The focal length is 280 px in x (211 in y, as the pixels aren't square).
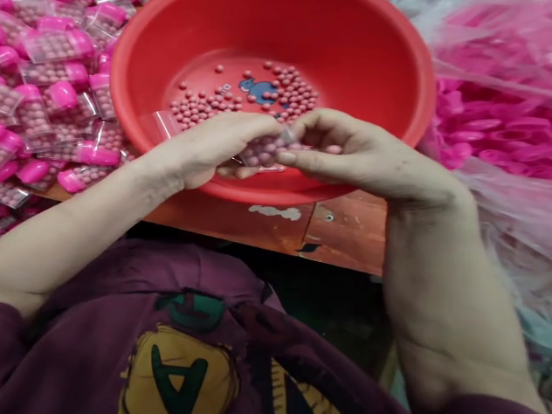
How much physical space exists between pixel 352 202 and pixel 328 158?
0.23m

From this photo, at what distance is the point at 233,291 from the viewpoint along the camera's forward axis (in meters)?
0.38

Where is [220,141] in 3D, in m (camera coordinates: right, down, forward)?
(-0.038, -0.062, 0.193)

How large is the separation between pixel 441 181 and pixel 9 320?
0.35 meters

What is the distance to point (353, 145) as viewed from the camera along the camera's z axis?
252 millimetres

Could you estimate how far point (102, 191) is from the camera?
19.1cm

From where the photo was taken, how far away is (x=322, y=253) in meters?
0.44

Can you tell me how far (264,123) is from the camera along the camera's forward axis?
216 mm

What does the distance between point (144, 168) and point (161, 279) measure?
8.97 inches

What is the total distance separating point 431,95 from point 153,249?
16.43 inches

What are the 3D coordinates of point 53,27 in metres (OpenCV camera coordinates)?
(-0.233, -0.264, 0.214)

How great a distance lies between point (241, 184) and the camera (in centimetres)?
27.6

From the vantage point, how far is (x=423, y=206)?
27.7 centimetres

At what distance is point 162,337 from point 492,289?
0.27 meters

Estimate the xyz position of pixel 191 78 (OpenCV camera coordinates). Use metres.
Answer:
(-0.109, -0.235, 0.342)

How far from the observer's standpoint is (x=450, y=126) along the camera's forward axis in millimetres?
466

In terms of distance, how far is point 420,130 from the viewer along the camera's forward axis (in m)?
0.34
